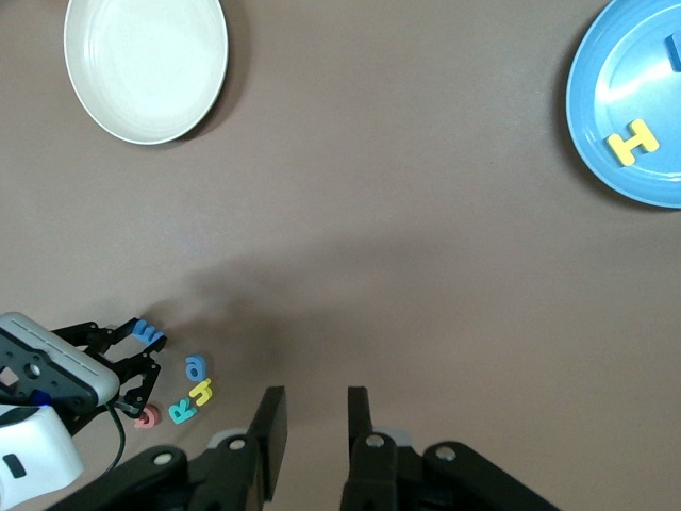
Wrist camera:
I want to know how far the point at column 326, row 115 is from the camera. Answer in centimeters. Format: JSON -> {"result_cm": 42.7}
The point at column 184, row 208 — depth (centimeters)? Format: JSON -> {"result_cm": 48.5}
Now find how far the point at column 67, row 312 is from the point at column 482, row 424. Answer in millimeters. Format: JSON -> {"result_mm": 550}
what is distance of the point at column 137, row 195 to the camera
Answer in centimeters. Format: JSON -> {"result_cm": 49.7}
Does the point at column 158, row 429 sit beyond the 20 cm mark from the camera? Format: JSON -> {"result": true}
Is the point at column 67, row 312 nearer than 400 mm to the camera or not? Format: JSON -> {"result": false}
